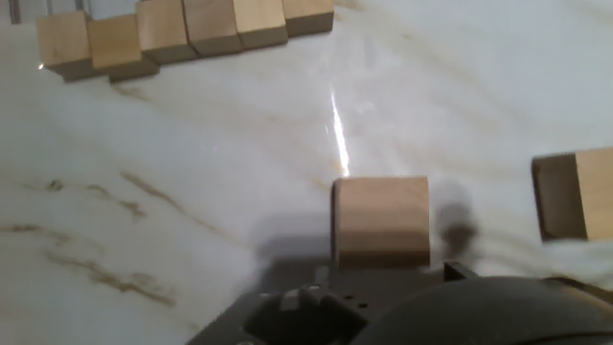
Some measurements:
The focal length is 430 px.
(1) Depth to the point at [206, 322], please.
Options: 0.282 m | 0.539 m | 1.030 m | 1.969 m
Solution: 0.282 m
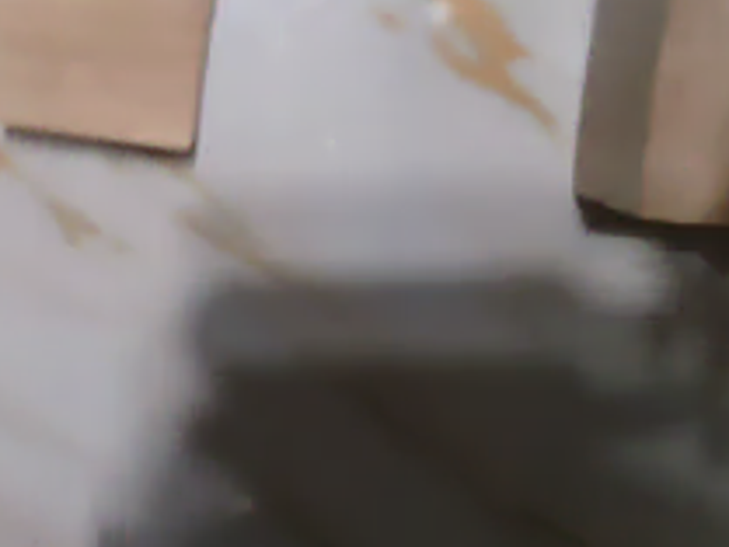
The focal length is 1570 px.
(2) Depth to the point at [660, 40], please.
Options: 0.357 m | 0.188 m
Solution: 0.357 m
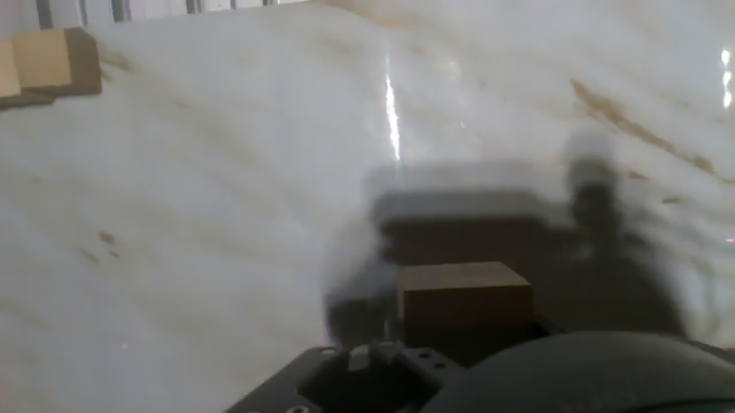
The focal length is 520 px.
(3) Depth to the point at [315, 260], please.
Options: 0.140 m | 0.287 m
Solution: 0.287 m
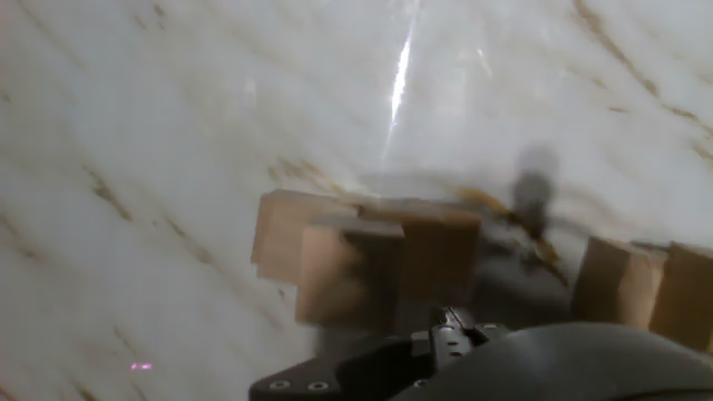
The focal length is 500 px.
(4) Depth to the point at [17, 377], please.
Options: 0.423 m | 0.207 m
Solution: 0.423 m
